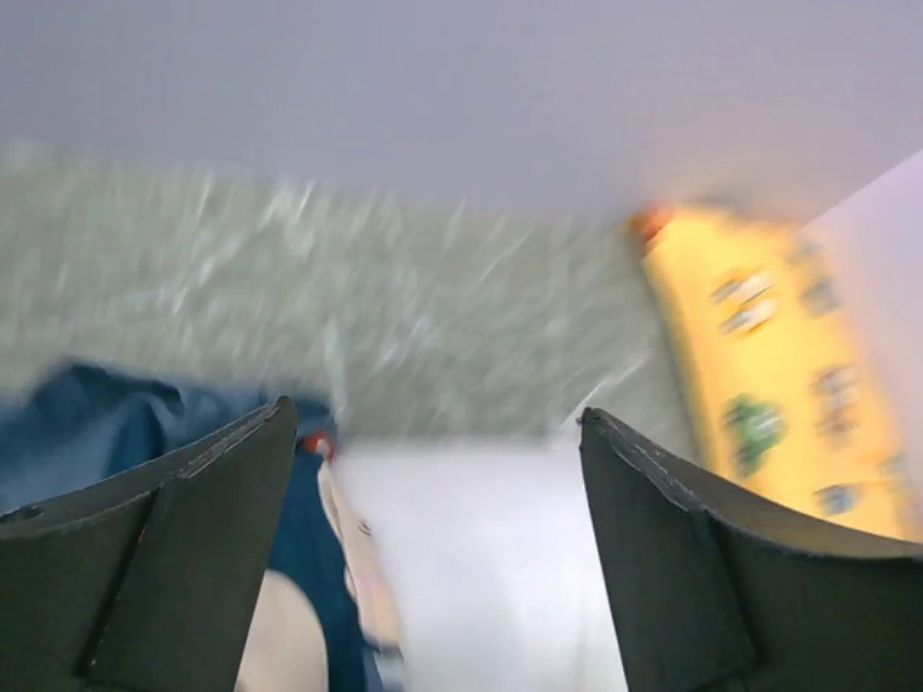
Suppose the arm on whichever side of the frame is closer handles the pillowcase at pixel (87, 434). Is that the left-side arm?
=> yes
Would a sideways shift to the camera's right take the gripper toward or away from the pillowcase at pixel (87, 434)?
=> away from
